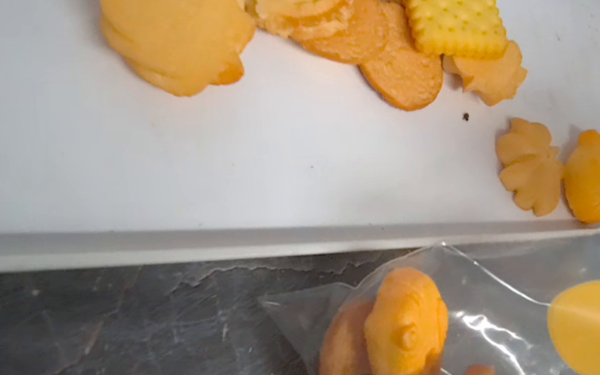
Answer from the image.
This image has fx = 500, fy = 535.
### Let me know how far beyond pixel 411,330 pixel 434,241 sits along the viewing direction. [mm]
My estimate is 56 millimetres.

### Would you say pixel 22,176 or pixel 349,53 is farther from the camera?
That's pixel 349,53.

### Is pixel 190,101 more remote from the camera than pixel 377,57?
no

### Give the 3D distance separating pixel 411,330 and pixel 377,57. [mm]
My estimate is 105 millimetres.

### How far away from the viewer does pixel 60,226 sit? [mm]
About 130 millimetres.

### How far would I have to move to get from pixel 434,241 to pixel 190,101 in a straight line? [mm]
approx 96 millimetres

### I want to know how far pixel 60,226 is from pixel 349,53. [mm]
Straight line: 103 millimetres.

